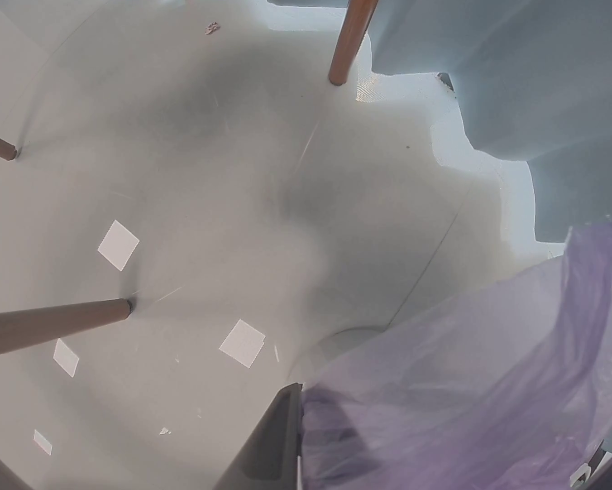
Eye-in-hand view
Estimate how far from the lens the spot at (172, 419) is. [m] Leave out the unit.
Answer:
0.252
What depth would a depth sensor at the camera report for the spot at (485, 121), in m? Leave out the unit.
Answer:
0.253
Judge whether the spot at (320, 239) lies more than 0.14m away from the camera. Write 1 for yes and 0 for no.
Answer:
1
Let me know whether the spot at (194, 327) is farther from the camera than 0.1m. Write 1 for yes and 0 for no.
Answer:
1
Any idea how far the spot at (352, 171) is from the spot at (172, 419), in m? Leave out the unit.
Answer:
0.429
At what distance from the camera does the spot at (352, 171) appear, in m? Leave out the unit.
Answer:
0.302
